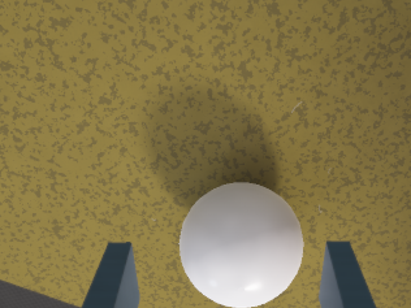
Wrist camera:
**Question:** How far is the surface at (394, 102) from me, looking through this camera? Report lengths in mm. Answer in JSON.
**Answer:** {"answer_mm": 205}

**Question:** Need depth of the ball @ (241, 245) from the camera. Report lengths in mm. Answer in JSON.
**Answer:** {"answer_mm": 187}

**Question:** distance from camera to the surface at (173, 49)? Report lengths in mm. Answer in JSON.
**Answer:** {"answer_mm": 200}

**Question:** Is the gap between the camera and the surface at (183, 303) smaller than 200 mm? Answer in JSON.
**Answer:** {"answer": false}

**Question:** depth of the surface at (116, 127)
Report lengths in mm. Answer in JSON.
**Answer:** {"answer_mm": 221}

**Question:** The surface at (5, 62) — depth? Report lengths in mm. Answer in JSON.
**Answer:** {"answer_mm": 208}

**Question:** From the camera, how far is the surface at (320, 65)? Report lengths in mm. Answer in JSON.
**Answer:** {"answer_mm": 199}

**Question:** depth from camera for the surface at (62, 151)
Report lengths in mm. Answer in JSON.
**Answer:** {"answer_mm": 229}

